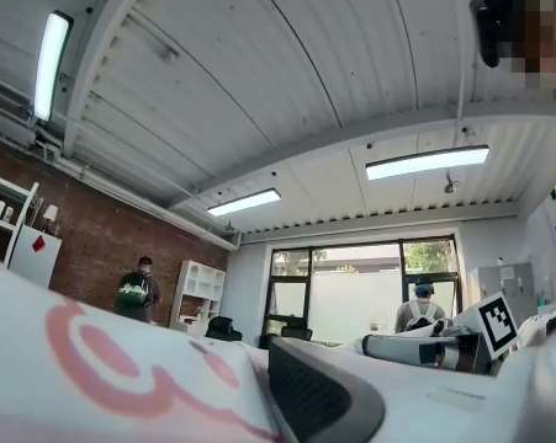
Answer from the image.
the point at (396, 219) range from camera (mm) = 2901
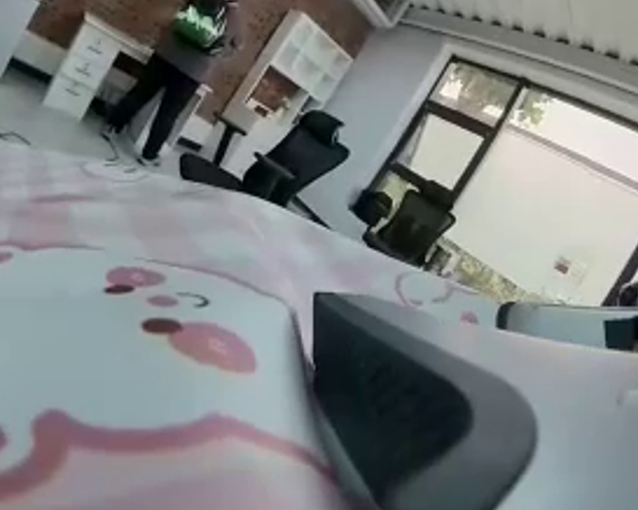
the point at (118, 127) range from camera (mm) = 2458
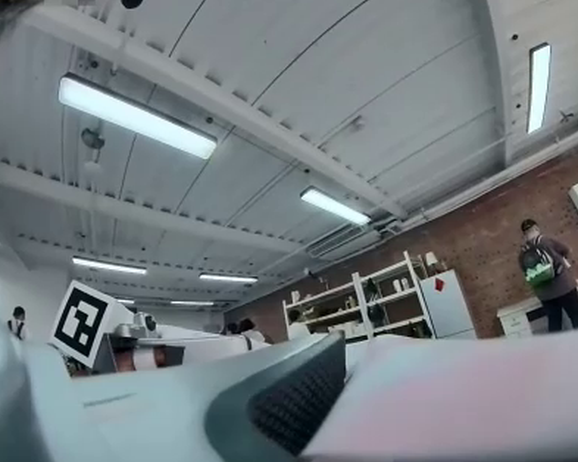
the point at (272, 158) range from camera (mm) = 2319
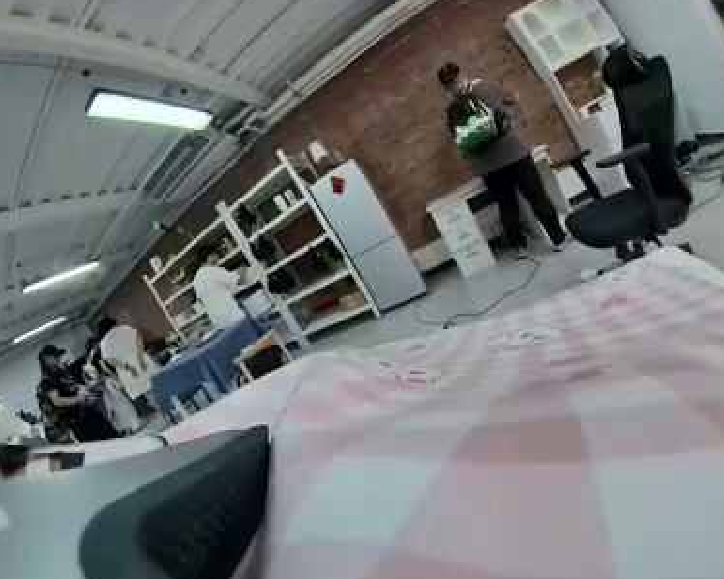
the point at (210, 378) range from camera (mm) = 1653
